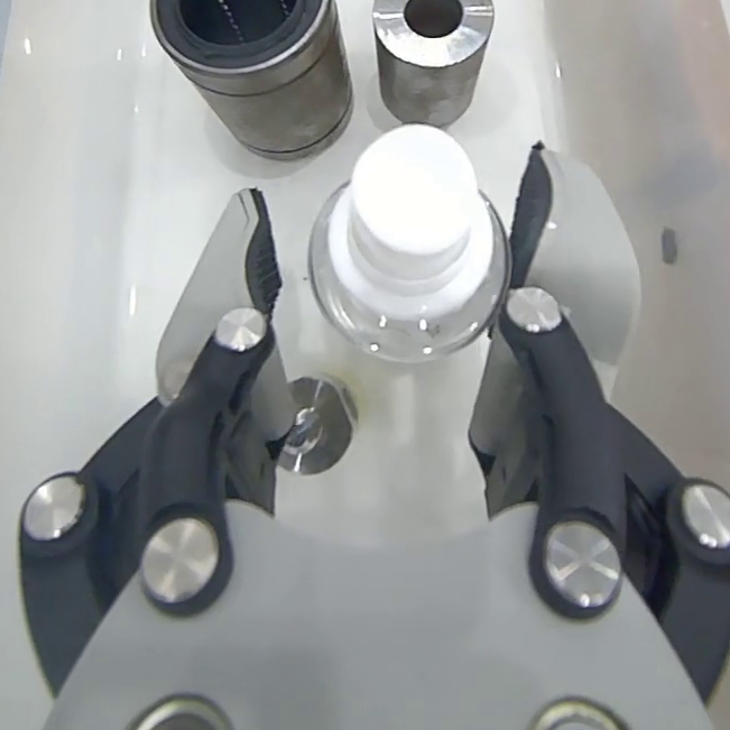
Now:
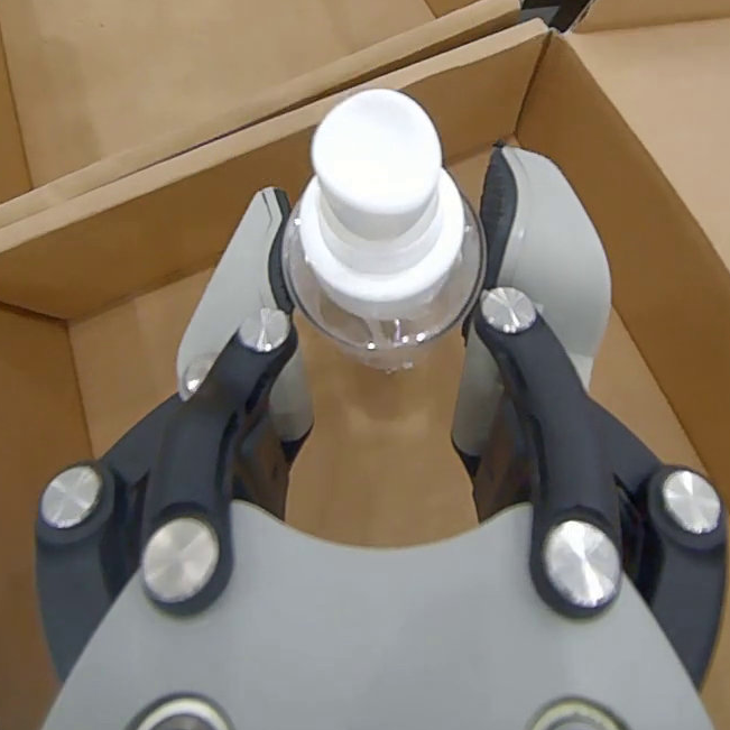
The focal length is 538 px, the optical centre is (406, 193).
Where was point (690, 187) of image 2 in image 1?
out of view
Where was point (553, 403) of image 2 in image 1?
on the gripper
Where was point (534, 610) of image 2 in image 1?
on the gripper
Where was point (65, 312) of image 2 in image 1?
hidden
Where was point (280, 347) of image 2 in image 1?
on the gripper
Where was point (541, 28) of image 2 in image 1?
out of view
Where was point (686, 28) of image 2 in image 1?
out of view
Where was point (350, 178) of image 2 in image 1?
moved
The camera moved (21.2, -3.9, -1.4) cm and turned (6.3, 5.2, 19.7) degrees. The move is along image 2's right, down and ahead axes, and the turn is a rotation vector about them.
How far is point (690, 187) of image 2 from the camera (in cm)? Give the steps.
In image 1: out of view, so can't triangulate
Depth ≈ 15.6 cm
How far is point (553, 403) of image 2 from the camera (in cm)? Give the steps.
In image 1: it moves with the camera, so can't triangulate
Depth ≈ 7.4 cm
